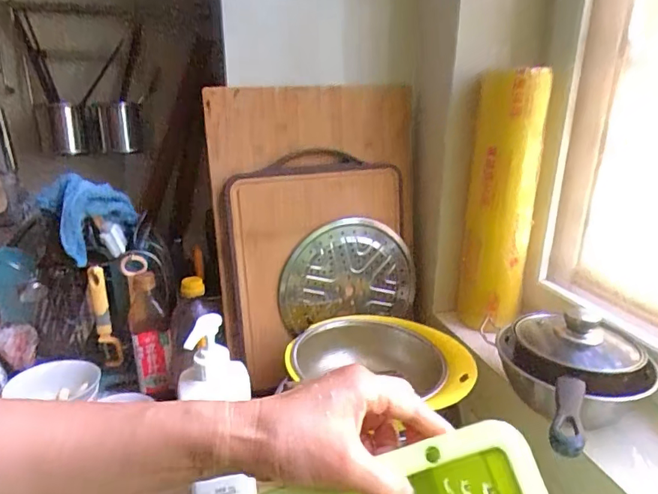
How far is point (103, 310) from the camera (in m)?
0.803
